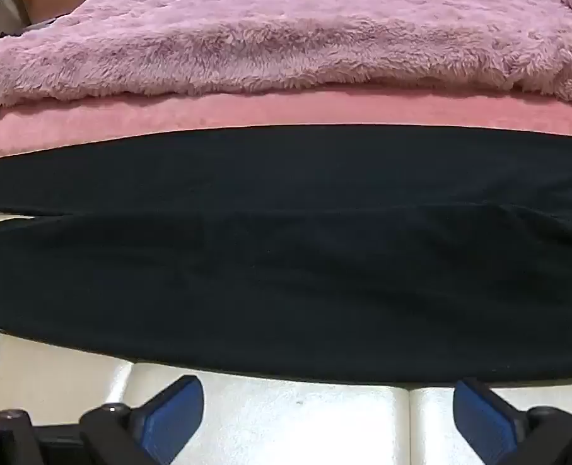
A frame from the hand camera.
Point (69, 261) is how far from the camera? Close to 41.6 cm.
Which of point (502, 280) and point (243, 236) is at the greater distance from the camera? My answer is point (243, 236).
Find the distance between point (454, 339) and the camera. It's 30.4 cm away.
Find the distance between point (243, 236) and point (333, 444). approx 19.2 cm
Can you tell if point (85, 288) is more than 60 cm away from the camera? No.
